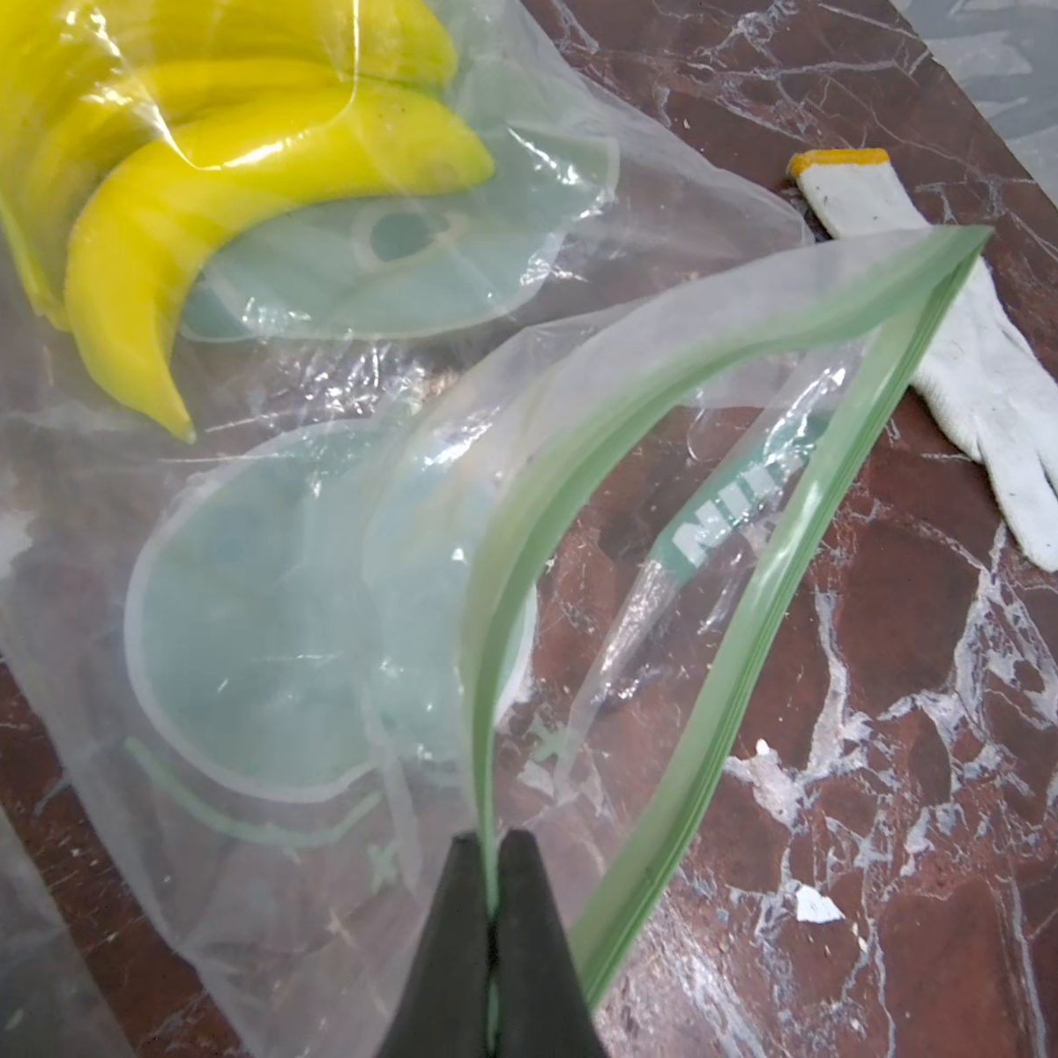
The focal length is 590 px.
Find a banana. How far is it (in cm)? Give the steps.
Location: (354, 141)
Edge pixels: (85, 364), (398, 87)
Size in the image = √((398 - 85)² + (364 - 87)²) = 418 px
Real size ≈ 13.0 cm
Distance = focal length · real size / size in the image = 590 · 13.0 / 418 = 18.3 cm
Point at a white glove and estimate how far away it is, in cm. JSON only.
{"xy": [984, 383], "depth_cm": 26.7}
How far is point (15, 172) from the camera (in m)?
0.158
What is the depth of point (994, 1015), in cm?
18.2
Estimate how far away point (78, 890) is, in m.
0.133
